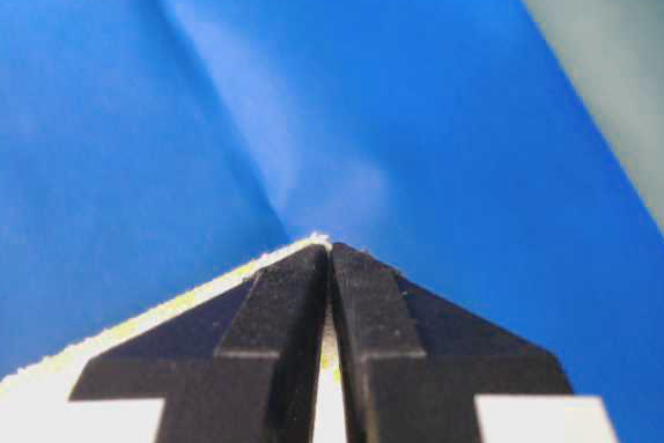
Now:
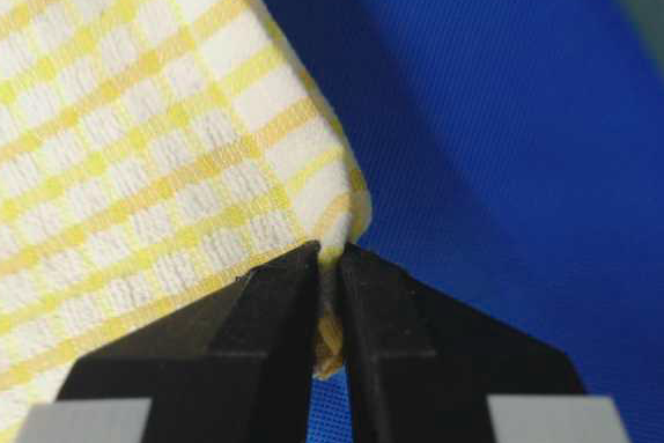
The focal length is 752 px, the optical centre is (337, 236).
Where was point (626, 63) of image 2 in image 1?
[593, 160]
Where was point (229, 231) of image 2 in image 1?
hidden
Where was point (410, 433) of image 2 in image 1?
on the gripper
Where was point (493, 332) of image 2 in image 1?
on the gripper
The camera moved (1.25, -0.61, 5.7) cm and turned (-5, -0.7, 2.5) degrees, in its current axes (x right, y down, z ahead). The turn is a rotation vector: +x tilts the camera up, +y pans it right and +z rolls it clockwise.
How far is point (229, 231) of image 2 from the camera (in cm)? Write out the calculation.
Same point in image 1: hidden, so can't triangulate
Depth ≈ 18.3 cm
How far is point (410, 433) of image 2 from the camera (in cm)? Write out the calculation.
Same point in image 1: it moves with the camera, so can't triangulate
Depth ≈ 7.3 cm
